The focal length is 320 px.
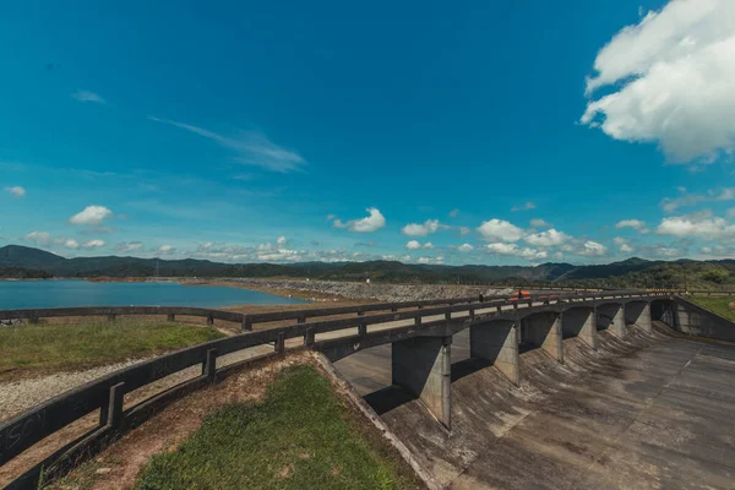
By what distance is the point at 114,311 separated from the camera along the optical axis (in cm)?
1902

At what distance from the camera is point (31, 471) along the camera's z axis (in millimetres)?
5086

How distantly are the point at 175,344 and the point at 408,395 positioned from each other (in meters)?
12.8

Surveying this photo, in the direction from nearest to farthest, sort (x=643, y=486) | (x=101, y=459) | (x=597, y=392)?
(x=101, y=459)
(x=643, y=486)
(x=597, y=392)

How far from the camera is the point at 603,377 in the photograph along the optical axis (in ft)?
99.0

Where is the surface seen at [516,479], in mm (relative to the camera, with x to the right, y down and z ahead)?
(7090, 11175, 15445)

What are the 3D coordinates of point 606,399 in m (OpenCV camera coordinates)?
(18.43, 11.93, 24.95)

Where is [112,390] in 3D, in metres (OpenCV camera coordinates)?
(-5.30, 3.01, 6.73)

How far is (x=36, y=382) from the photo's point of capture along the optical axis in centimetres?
1020

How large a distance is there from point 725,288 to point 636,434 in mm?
90404

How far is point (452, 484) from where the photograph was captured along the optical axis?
14.7 m

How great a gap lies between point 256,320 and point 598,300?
40.9 meters

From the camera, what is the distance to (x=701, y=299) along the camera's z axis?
2233 inches

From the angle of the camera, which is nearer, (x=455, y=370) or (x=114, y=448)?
(x=114, y=448)

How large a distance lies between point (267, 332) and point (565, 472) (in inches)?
639

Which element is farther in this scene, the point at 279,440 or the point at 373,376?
the point at 373,376

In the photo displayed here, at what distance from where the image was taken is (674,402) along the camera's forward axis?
24922 mm

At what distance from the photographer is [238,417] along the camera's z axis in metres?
8.75

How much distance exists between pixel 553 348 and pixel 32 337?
36.7 metres

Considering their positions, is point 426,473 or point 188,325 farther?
point 188,325

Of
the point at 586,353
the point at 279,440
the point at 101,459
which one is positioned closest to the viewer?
the point at 101,459

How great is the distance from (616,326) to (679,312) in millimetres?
19209

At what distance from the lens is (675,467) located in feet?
55.4
